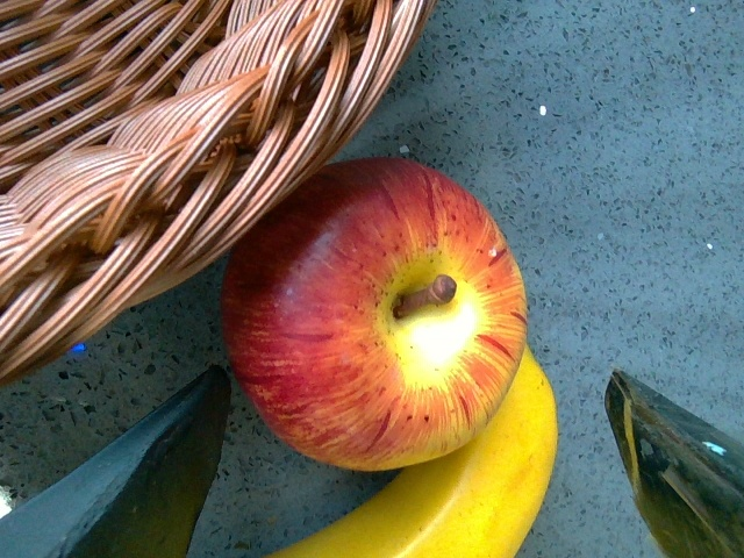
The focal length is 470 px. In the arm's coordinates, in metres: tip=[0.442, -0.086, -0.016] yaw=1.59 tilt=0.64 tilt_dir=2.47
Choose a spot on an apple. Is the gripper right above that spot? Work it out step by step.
Apple: pixel (372, 313)
Going straight down, the gripper lands at: (411, 382)
Gap right in the image ≈ -0.014 m
Gap up in the image ≈ 0.016 m
Image right, in the arm's axes = (cos(yaw), sin(yaw)) = (cos(1.59), sin(1.59)) = (-0.019, 1.000)
Image up, in the arm's axes = (-sin(yaw), cos(yaw)) = (-1.000, -0.019)
Move = gap right × image right + gap up × image up = -0.014 × (-0.019, 1.000) + 0.016 × (-1.000, -0.019) = (-0.016, -0.014) m
Goal = tip + move = (0.442, -0.086) + (-0.016, -0.014) = (0.426, -0.100) m
Length of the move = √((-0.016)² + (-0.014)²) = 0.021 m
Lined up (within 0.02 m)? 0.021 ≥ 0.02, so no
